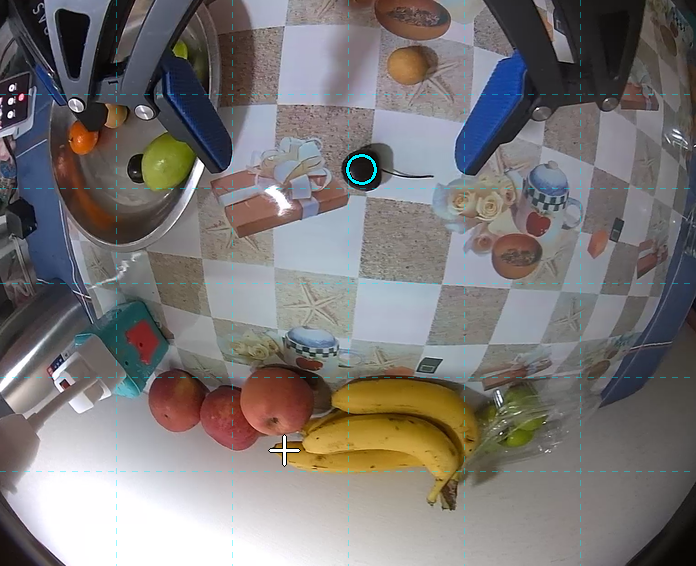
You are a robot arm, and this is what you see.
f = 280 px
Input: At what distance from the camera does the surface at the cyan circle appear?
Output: It's 16.0 centimetres away.
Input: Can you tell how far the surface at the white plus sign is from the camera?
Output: Estimated at 26.3 centimetres.
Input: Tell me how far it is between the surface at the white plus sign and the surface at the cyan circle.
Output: Roughly 28.5 centimetres.
